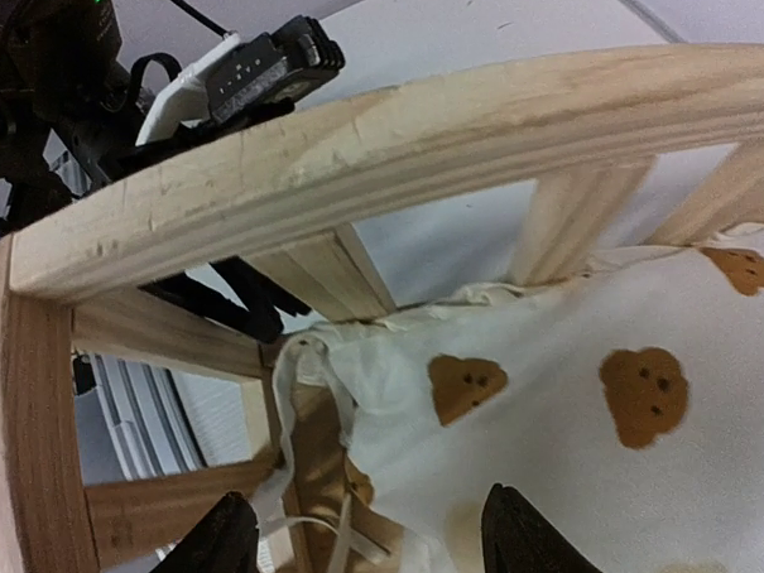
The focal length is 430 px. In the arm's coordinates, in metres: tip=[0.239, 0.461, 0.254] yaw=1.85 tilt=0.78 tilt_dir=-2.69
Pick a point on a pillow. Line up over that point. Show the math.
Pillow: pixel (614, 391)
Spot straight below the gripper: (404, 476)
Offset right in the image ≈ 0.081 m
Offset up in the image ≈ 0.029 m
Image right, in the arm's axes = (cos(yaw), sin(yaw)) = (cos(1.85), sin(1.85)) = (-0.276, 0.961)
Image up, in the arm's axes = (-sin(yaw), cos(yaw)) = (-0.961, -0.276)
Move = offset right × image right + offset up × image up = 0.081 × (-0.276, 0.961) + 0.029 × (-0.961, -0.276) = (-0.050, 0.070) m
Target = tip + move = (0.239, 0.461) + (-0.050, 0.070) = (0.189, 0.531) m
Distance to move = √((-0.050)² + 0.070²) = 0.086 m
Lined up before the move (within 0.02 m)? 0.086 ≥ 0.02, so no
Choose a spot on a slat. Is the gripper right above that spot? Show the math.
Slat: pixel (25, 401)
Spot straight below the gripper: (404, 476)
Offset right in the image ≈ -0.079 m
Offset up in the image ≈ 0.021 m
Image right, in the arm's axes = (cos(yaw), sin(yaw)) = (cos(1.85), sin(1.85)) = (-0.276, 0.961)
Image up, in the arm's axes = (-sin(yaw), cos(yaw)) = (-0.961, -0.276)
Move = offset right × image right + offset up × image up = -0.079 × (-0.276, 0.961) + 0.021 × (-0.961, -0.276) = (0.002, -0.082) m
Target = tip + move = (0.239, 0.461) + (0.002, -0.082) = (0.241, 0.379) m
Distance to move = √(0.002² + (-0.082)²) = 0.082 m
Lined up (within 0.02 m)? 0.082 ≥ 0.02, so no
